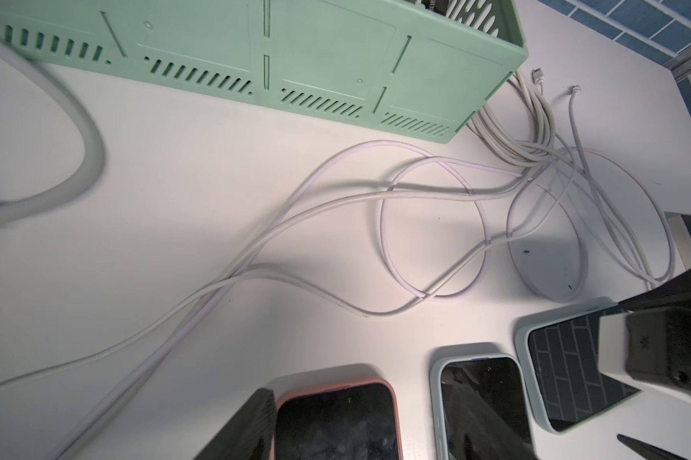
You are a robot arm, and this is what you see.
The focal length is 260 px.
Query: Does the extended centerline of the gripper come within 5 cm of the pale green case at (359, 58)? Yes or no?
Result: no
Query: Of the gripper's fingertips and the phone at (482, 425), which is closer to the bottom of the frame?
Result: The phone at (482, 425) is closer to the bottom edge than the gripper's fingertips.
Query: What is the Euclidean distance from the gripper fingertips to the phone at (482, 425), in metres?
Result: roughly 0.041 m
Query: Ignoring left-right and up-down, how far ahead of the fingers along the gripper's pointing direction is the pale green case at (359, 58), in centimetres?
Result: Estimated 13.4 cm.
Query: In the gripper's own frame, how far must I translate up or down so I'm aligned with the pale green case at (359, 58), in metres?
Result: Shift 0.109 m up.
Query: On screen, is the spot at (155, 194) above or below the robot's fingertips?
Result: In the shot, the spot at (155, 194) is above the robot's fingertips.
